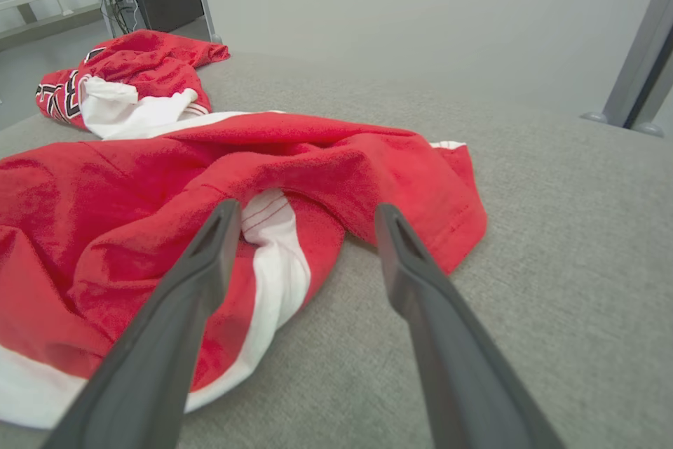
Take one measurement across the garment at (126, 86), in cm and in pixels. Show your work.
Real span ≈ 24.3 cm
Edges: (42, 113), (228, 54)
Span in pixels = √((228 - 42)² + (113 - 54)²) = 195 px
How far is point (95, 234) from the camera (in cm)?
17.0
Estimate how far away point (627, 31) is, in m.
0.422
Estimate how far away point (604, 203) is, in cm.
19.3
